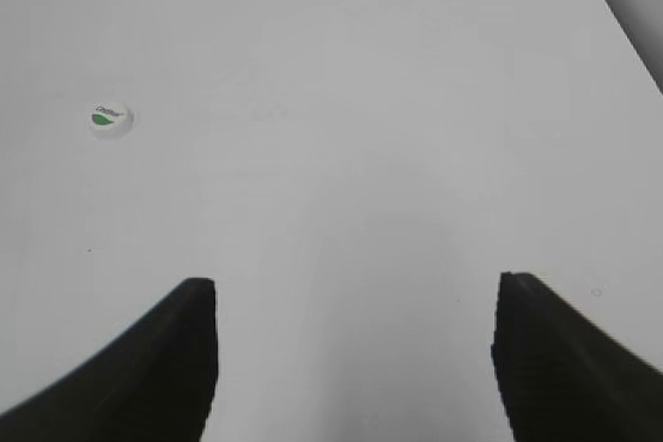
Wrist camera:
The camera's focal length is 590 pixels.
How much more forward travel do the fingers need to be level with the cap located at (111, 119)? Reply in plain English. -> Still 36 centimetres.
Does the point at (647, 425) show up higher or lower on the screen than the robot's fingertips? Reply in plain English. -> The point at (647, 425) is lower in the photo.
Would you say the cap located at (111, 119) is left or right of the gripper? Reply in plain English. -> Left, as far as I can tell.
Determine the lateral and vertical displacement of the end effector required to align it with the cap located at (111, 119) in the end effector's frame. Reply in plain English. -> Move 19 centimetres left and 7 centimetres down.
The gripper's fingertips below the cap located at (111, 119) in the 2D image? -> Yes.
